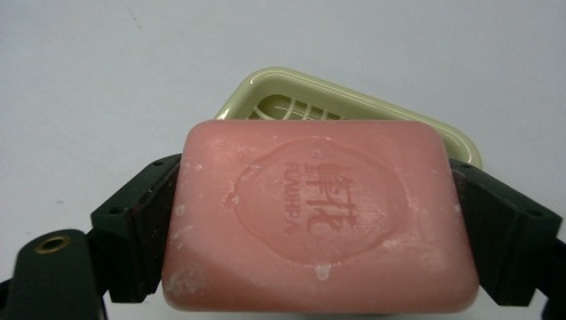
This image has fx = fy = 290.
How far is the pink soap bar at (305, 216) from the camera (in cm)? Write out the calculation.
Actual size ≈ 7.2 cm
Endpoints: (171, 216), (461, 216)
Apparent size = 461 − 171 = 290 px
Distance from the camera = focal length × actual size ÷ apparent size = 290 × 7.2 ÷ 290 = 7.2 cm
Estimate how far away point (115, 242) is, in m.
0.063
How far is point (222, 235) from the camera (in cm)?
6.8
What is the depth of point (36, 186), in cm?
18.2
